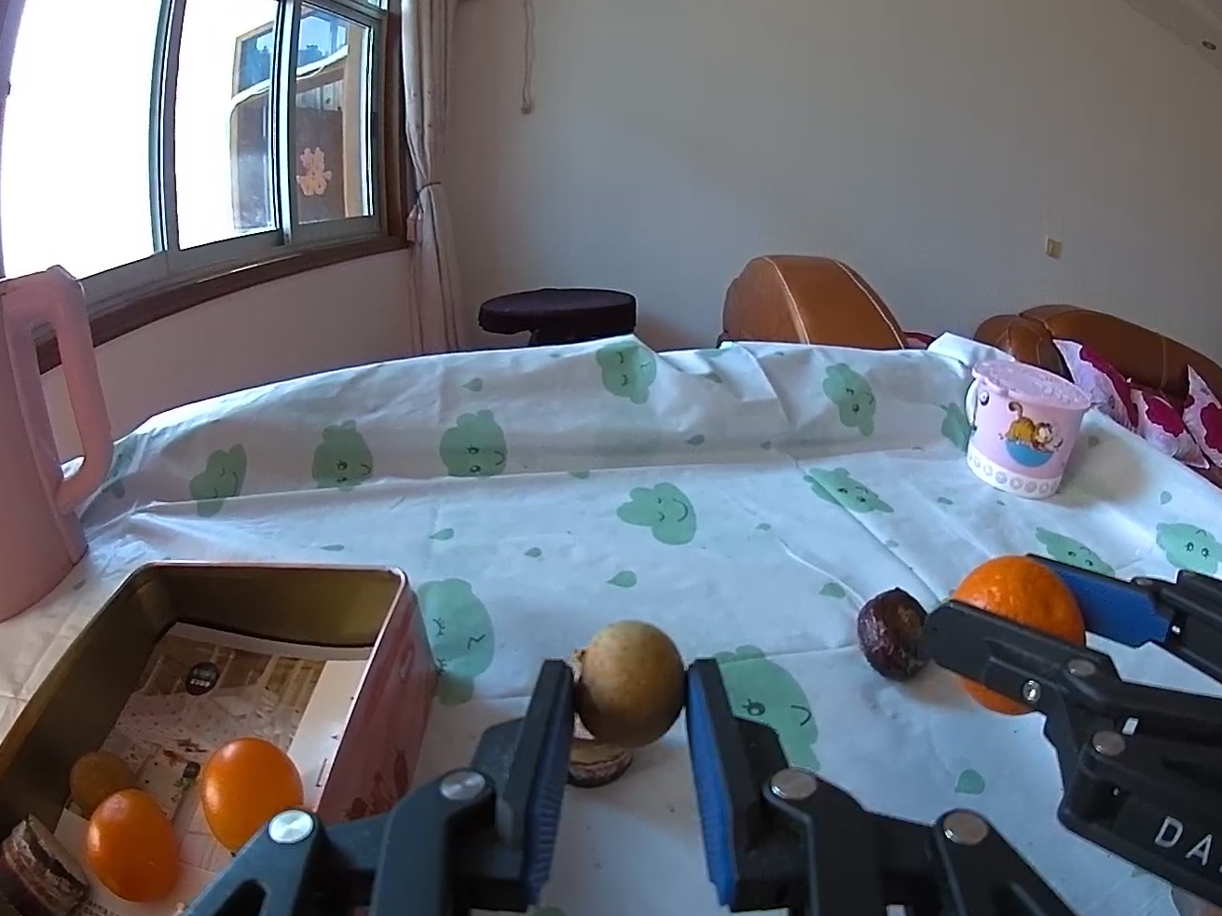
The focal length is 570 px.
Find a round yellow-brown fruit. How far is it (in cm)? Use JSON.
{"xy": [632, 676], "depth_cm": 11.3}
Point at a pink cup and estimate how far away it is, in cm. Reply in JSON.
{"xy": [1025, 415], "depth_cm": 33.4}
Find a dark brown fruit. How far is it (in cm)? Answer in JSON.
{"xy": [890, 621], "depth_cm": 21.1}
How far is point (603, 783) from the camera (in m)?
0.175
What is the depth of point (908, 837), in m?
0.070
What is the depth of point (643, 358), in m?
0.410
